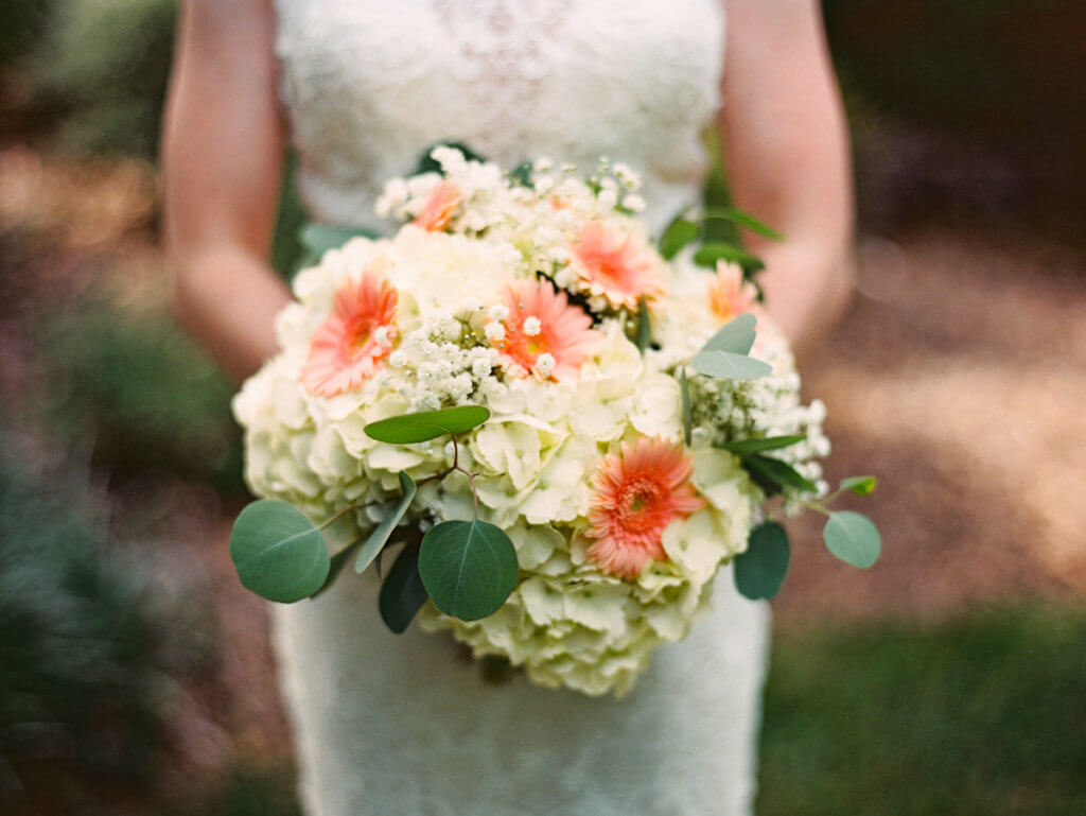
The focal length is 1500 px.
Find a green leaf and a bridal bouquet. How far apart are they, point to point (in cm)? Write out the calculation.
Green leaf: pixel (426, 423), depth ≈ 79.8 cm
Bridal bouquet: pixel (535, 421), depth ≈ 81.5 cm
Offset across the image ≈ 5.7 cm
Depth offset = 81.5 − 79.8 = 1.7 cm
Straight-line distance = √(offset across the image² + depth offset²) = √(5.7² + 1.7²) = 5.9 cm
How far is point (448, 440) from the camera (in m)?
0.82
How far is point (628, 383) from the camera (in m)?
0.85
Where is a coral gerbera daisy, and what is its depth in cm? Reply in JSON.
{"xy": [637, 504], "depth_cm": 85.8}
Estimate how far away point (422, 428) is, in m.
0.80
